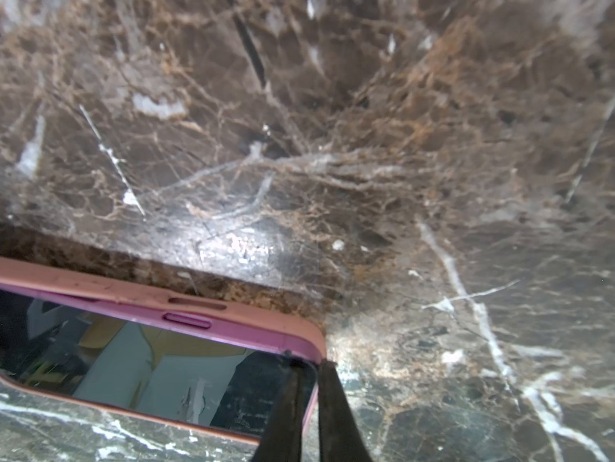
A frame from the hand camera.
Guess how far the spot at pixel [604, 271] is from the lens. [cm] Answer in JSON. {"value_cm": 8.4}
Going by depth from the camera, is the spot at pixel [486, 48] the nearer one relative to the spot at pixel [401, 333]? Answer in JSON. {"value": true}
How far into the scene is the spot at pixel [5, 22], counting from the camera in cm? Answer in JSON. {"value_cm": 7.1}
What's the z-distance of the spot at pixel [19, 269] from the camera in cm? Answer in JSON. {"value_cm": 9.4}
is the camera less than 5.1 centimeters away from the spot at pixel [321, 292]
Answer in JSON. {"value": false}
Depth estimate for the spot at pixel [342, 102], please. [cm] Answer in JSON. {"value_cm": 7.1}
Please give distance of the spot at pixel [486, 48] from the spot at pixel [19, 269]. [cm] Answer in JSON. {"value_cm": 16.1}
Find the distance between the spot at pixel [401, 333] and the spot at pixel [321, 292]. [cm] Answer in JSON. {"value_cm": 3.6}
